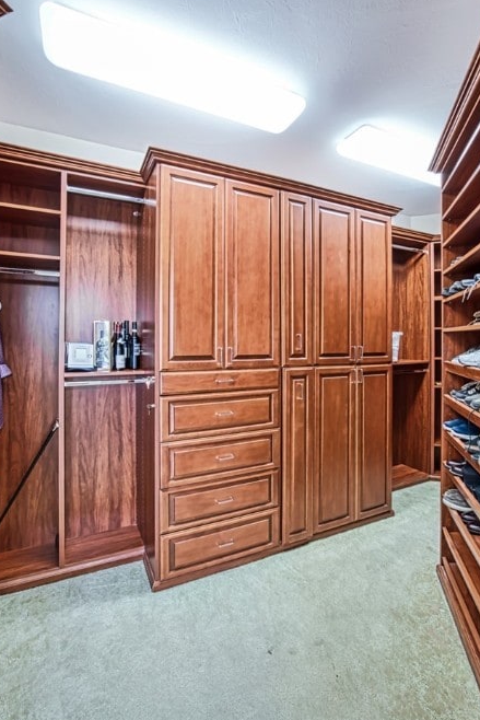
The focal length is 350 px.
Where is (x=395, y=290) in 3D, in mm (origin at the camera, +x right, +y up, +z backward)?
(1644, 748, -3701)

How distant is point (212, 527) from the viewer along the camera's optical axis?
209 cm

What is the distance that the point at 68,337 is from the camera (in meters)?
2.27

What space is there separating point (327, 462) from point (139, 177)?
2.26 meters

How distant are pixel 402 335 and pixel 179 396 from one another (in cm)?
268

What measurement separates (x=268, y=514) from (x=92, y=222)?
2.26 m

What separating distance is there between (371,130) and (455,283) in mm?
1170

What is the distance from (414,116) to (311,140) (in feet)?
2.08

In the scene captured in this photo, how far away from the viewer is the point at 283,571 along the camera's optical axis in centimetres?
215

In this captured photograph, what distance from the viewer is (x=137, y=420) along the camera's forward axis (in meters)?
2.46

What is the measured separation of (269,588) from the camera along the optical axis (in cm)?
200

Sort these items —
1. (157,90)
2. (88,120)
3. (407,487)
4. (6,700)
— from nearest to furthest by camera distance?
(6,700) → (157,90) → (88,120) → (407,487)

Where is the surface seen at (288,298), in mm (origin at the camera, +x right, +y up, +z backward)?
(313, 412, -2272)

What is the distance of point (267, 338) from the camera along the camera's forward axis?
222cm

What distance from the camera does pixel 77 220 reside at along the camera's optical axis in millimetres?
2249

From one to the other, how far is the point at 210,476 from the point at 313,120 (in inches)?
88.5

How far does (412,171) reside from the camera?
2674mm

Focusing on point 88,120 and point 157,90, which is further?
point 88,120

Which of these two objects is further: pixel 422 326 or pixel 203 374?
pixel 422 326

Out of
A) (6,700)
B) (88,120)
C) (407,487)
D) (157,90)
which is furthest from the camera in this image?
(407,487)

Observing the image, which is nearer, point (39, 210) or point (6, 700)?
point (6, 700)

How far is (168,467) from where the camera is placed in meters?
1.96

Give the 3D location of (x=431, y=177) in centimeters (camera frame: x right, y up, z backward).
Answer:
(159, 152, -285)
